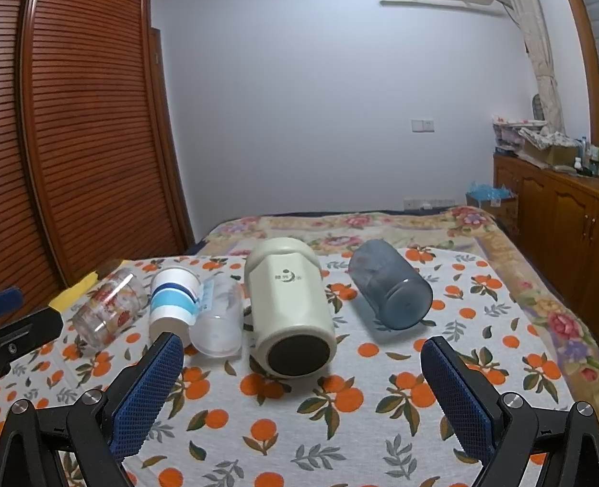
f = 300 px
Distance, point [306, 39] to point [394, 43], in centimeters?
63.5 centimeters
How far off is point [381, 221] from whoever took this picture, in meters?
1.368 meters
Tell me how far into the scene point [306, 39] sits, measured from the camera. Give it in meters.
1.792 meters
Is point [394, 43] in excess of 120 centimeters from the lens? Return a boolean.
True
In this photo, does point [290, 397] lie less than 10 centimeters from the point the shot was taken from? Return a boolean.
False
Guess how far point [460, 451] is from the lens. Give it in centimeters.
15.1 centimeters
